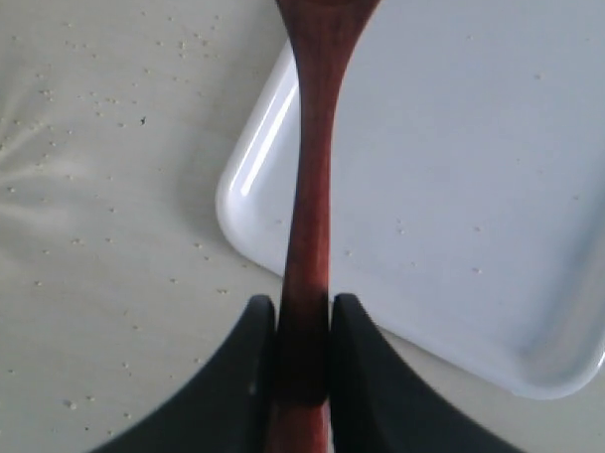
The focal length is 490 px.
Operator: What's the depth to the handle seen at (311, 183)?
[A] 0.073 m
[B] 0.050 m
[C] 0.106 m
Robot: [C] 0.106 m
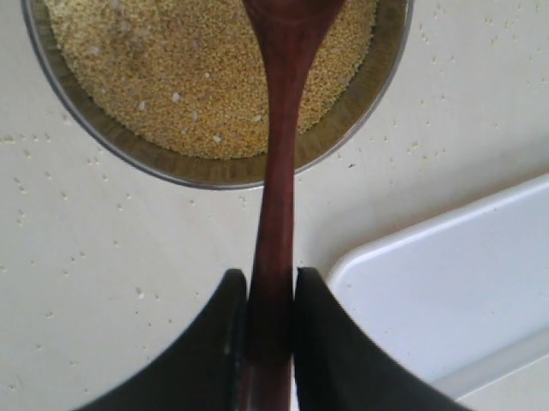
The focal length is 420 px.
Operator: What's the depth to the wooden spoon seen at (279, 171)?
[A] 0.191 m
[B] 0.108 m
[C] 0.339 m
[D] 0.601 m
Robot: [B] 0.108 m
